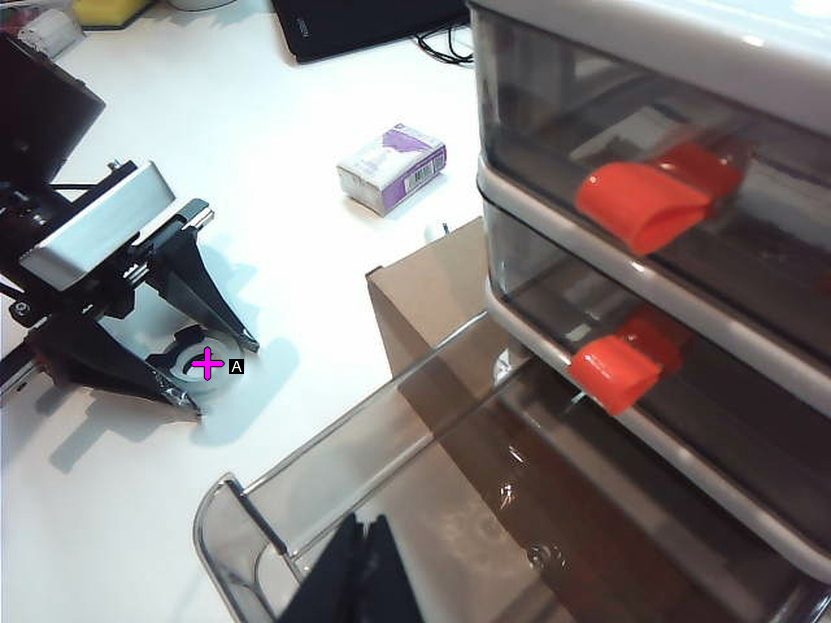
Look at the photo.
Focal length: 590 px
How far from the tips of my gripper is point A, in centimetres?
31

